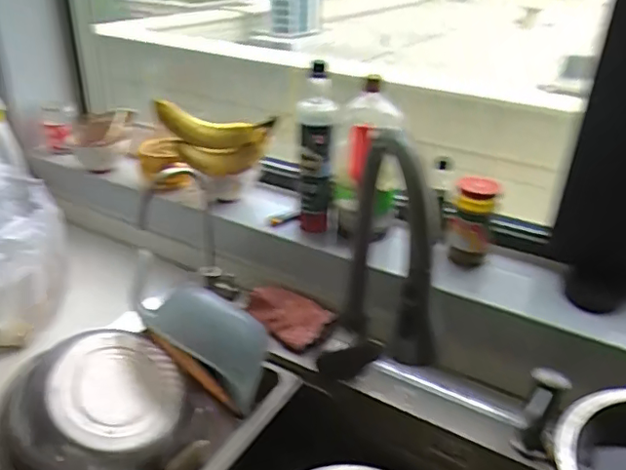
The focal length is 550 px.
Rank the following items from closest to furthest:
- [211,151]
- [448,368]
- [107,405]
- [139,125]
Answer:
[107,405] → [448,368] → [211,151] → [139,125]

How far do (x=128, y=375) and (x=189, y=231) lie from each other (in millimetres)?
350

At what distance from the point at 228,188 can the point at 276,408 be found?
0.41m

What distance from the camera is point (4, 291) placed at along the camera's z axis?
0.77 metres

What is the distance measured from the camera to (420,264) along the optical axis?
0.49 meters

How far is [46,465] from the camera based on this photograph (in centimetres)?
65.6

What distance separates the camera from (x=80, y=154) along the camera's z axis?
1081mm

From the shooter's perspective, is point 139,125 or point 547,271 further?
point 139,125

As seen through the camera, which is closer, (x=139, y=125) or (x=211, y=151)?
(x=211, y=151)

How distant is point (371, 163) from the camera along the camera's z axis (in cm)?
63.5

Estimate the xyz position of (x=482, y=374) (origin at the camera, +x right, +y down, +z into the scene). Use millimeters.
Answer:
(231, 191, 750)

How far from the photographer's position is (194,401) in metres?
0.78

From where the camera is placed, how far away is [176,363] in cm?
75.3

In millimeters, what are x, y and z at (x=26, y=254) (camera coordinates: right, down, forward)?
(-409, 29, 785)

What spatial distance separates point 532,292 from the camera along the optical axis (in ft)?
2.78

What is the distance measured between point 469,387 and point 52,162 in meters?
0.92

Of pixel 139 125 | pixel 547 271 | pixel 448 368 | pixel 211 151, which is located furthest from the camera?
pixel 139 125

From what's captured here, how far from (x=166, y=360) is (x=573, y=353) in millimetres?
542

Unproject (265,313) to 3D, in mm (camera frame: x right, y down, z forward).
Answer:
(-76, 127, 886)

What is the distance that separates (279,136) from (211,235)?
22.9cm

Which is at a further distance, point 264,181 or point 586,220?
point 264,181

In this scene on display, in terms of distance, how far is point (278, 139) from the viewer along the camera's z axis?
1049 mm

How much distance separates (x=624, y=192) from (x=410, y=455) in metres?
0.47
